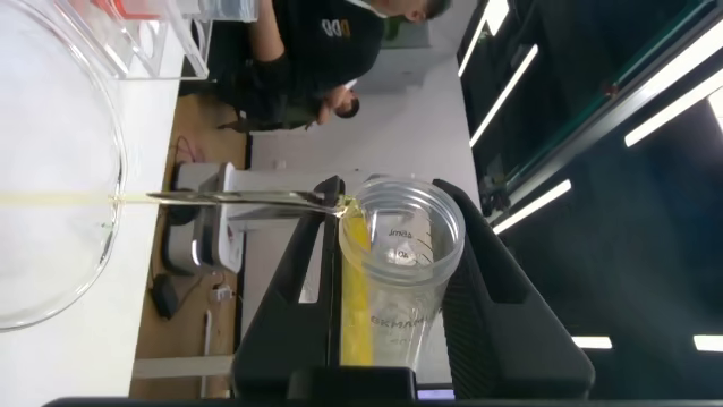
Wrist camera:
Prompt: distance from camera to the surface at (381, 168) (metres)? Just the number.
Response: 3.49

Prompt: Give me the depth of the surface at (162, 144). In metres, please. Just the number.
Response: 0.37

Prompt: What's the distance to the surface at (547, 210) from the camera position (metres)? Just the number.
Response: 4.40

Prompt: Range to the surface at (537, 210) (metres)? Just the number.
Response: 4.43

